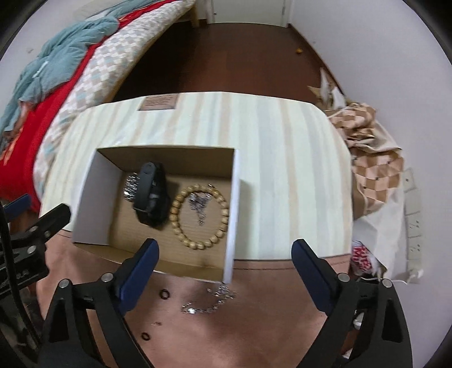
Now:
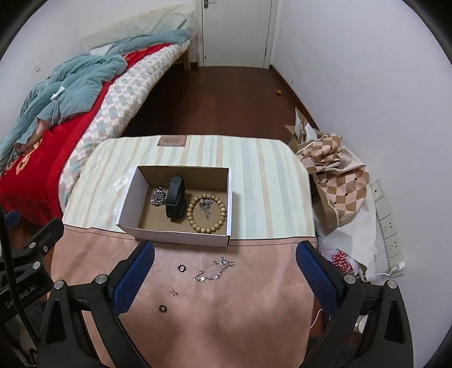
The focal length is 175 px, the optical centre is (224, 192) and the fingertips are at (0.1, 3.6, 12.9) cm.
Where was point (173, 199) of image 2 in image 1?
[143, 199]
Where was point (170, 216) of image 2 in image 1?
[144, 221]
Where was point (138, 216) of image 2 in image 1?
[106, 217]
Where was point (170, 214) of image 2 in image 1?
[144, 219]
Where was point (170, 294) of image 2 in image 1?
[152, 323]
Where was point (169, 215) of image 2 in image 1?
[143, 221]
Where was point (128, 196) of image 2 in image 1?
[86, 191]
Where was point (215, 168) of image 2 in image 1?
[212, 149]
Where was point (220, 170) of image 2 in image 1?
[221, 151]
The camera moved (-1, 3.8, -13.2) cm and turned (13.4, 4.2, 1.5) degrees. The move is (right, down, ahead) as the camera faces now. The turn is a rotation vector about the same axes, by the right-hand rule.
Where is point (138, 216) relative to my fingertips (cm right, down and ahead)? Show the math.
In image 1: (106, 217)
Lens distortion: too large to triangulate
Depth by eye ≈ 30.9 cm
Right of the camera ≈ -16.9 cm
Down from the camera ≈ 4.8 cm
From the fingertips = (right, down, depth) - fingertips = (-16.9, 4.8, 30.9) - (0.1, 3.6, 12.9) = (-17.0, 1.2, 18.0) cm
If I closed now, would that point be between the fingertips? no
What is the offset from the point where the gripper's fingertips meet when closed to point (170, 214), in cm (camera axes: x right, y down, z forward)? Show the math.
In image 1: (144, 219)
Lens distortion: small
With the camera's turn undone = (144, 219) rotated by (-13.4, -4.2, -1.5) degrees = (123, 268)
Parallax in y = 268 - 214 = 54 px
Pixels from centre = 268 - 192 = 76 px
Depth = (focal length · move down - pixels from centre · move ahead) / parallax = (175 · 3.8 - 76 · (-13.2)) / 54 = (665 - (-1003.2)) / 54 = 1668.2 / 54 = 30.9 cm
Right of the camera ≈ -10.0 cm
Down from the camera ≈ 4.1 cm
From the fingertips = (right, down, depth) - fingertips = (-10.0, 4.1, 30.9) - (0.1, 3.6, 12.9) = (-10.1, 0.5, 18.0) cm
If I closed now, would that point be between the fingertips? no
